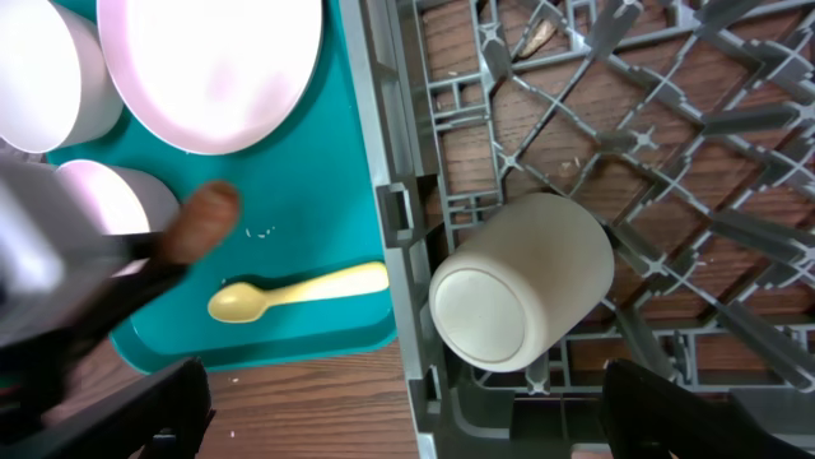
Seen from the camera, the pale yellow spoon at pixel (242, 301) lies at a depth of 33.1 cm.
Of the white-pinkish plate at pixel (210, 59) and the white cup at pixel (522, 281), the camera is farther from the white-pinkish plate.
The width of the white cup at pixel (522, 281) is 5.7 cm.
